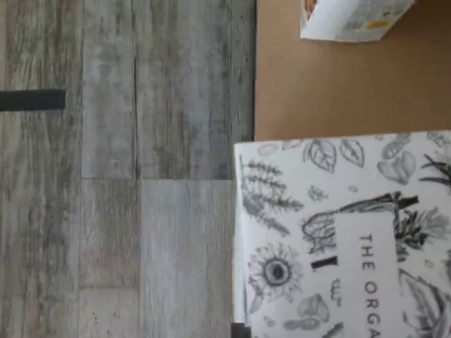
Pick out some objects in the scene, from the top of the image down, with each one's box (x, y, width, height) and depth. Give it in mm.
brown cardboard box: [256, 0, 195, 140], 309 mm
white food carton: [301, 0, 113, 42], 271 mm
black strip: [0, 89, 66, 22], 387 mm

